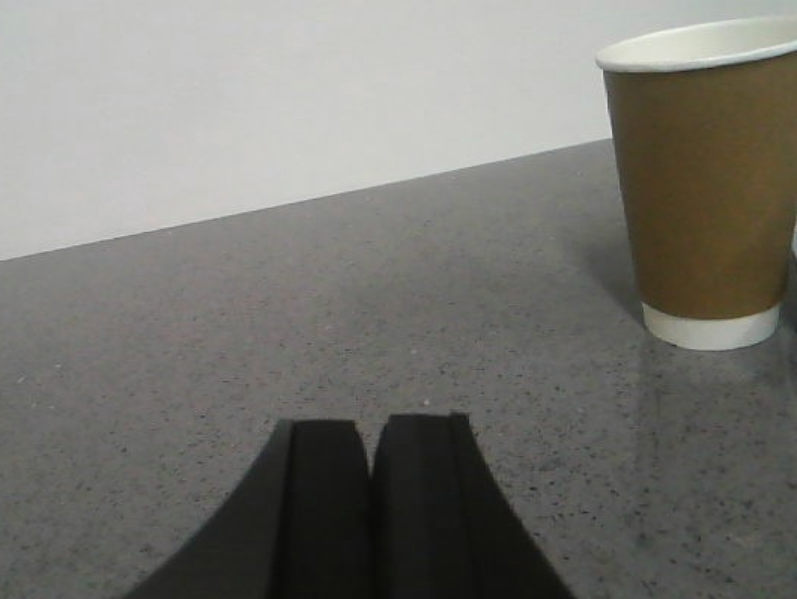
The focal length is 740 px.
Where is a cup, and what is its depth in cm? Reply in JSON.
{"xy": [710, 100], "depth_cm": 28.4}
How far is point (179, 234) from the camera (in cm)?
67.2
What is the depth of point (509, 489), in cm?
28.5
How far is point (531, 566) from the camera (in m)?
0.081
